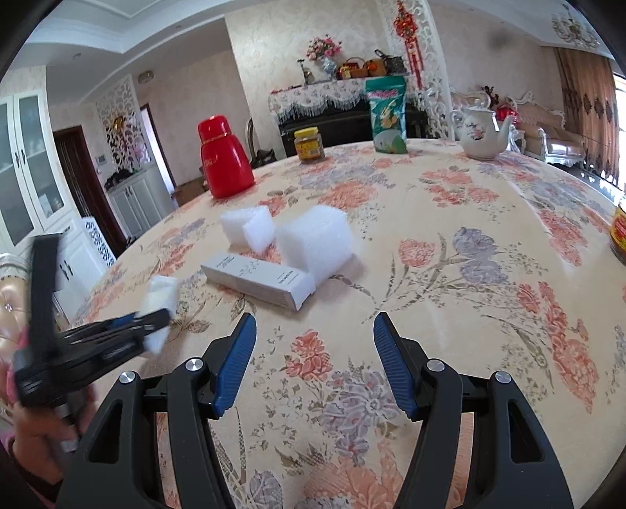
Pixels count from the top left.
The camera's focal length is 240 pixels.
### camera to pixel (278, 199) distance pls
50.4 centimeters

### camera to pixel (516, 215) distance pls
27.1 centimeters

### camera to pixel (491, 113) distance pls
41.6 centimeters

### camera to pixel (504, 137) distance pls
41.7 centimeters

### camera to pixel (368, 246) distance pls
29.2 centimeters

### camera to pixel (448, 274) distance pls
22.0 centimeters

